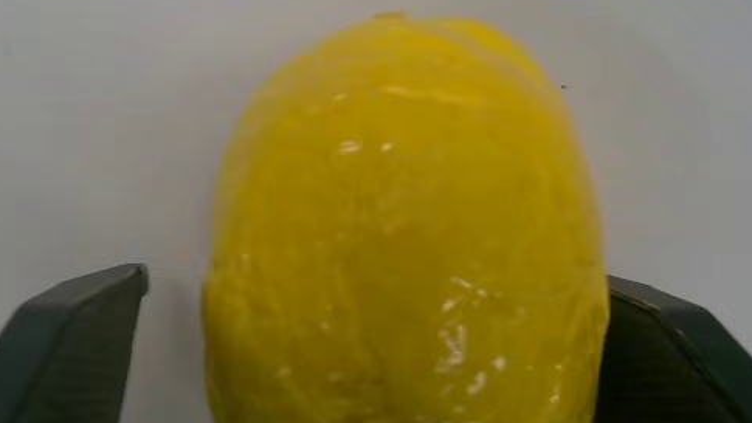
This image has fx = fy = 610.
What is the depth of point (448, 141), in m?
0.07
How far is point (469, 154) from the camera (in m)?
0.07
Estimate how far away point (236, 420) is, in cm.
7.2
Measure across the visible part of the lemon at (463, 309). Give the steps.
Actual size ≈ 4.8 cm
Opposite edges: (208, 277), (605, 328)
Size in the image = sqrt((605 - 208)^2 + (328 - 277)^2) = 400 px
